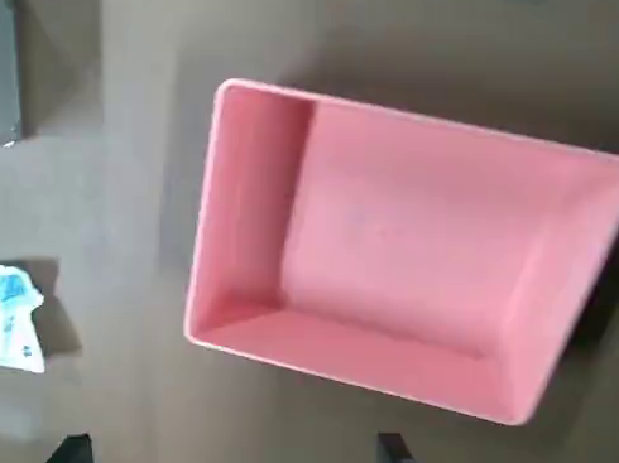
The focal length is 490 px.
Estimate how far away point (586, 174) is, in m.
0.42
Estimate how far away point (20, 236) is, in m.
0.58
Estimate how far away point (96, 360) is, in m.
0.62
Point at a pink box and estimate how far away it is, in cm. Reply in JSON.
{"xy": [408, 255], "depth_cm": 49.9}
